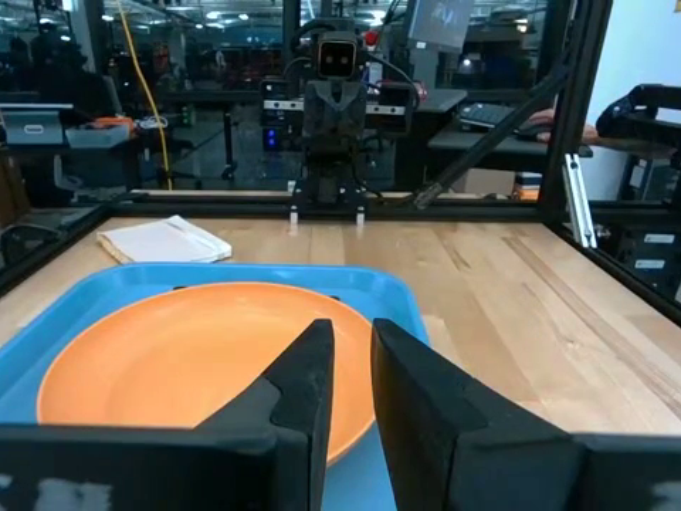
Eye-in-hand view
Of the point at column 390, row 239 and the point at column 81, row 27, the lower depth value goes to the point at column 390, row 239.
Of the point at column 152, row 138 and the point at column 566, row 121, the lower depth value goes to the point at column 566, row 121.
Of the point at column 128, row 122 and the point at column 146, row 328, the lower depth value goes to the point at column 146, row 328.
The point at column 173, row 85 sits 10.6 feet from the camera.
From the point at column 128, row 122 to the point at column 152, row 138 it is 1.2 feet.
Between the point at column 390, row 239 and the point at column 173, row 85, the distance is 10.2 feet.
